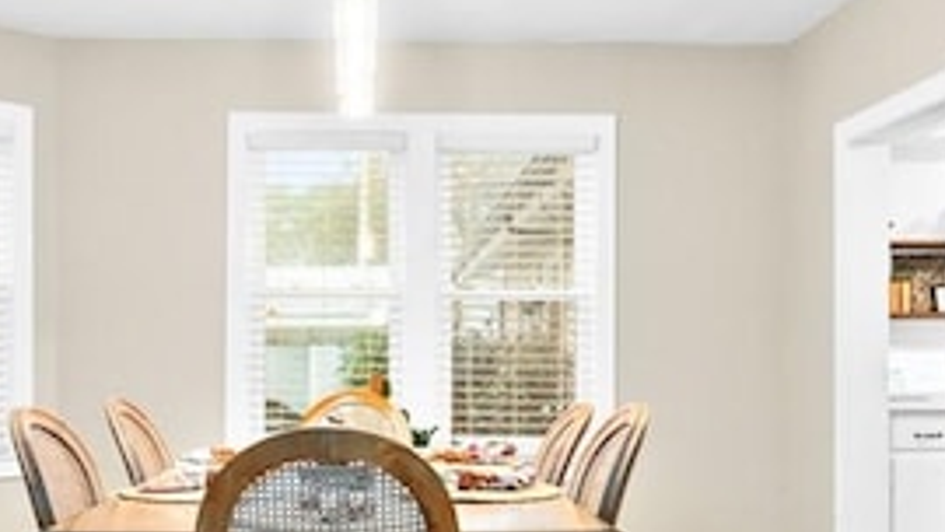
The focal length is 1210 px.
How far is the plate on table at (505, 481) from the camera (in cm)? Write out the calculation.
Opposite edges: (446, 486), (558, 486)
True size ≈ 25.8 cm
Size in the image = 558 − 446 = 112 px
Distance = focal length × true size ÷ size in the image = 1210 × 25.8 ÷ 112 = 278.7 cm
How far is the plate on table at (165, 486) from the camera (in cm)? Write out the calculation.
Opposite edges: (120, 491), (204, 491)
True size ≈ 19.4 cm
Size in the image = 204 − 120 = 84 px
Distance = focal length × true size ÷ size in the image = 1210 × 19.4 ÷ 84 = 279.5 cm
